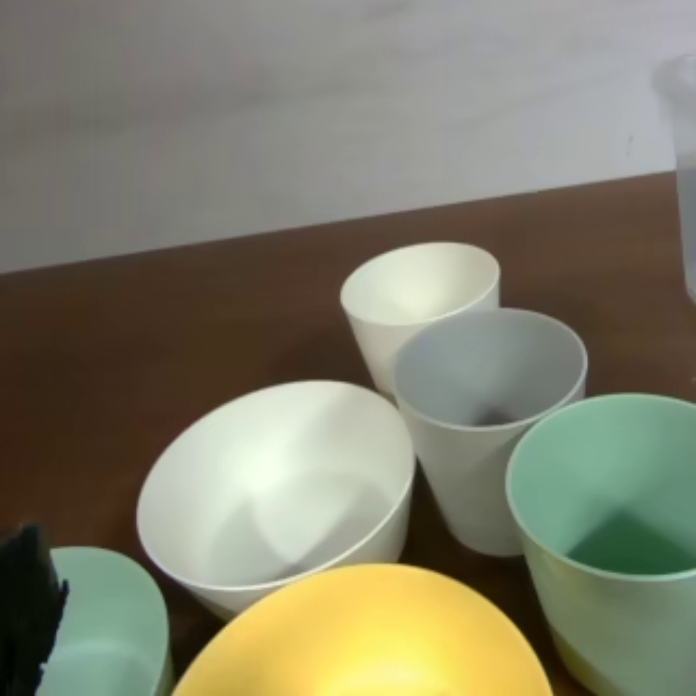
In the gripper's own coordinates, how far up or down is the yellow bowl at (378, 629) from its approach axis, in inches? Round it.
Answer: down: 5 in
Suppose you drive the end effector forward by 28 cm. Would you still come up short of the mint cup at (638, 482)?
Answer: no
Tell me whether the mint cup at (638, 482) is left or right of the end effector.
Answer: right
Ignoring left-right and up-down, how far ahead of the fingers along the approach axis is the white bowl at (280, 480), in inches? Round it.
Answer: 8 in
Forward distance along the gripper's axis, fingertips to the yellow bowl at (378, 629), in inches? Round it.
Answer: 4 in
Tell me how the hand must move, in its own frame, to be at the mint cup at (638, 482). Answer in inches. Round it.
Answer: right: 3 in, down: 4 in, forward: 5 in
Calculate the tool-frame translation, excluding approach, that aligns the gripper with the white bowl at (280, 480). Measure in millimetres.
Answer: left: 61 mm, down: 163 mm
